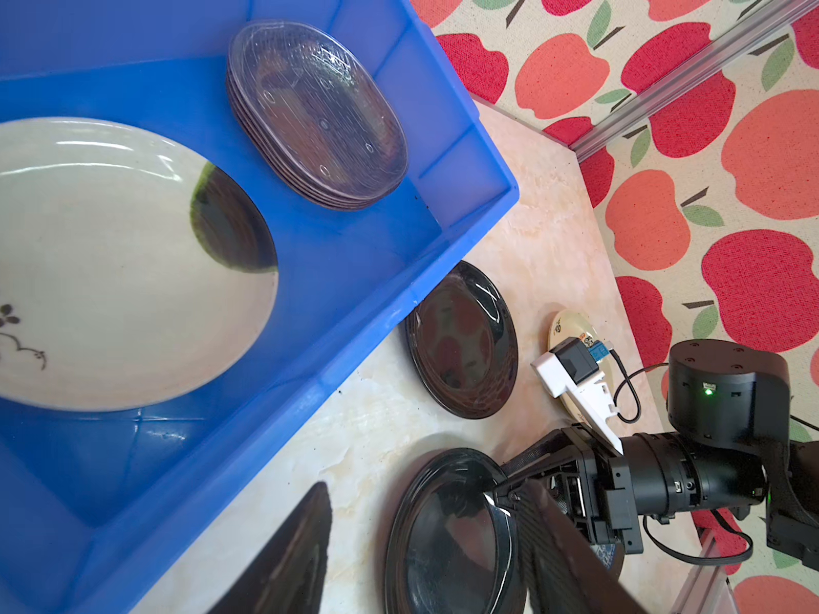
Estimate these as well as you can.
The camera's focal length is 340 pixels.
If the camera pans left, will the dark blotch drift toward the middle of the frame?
yes
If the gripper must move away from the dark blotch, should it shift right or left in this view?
right
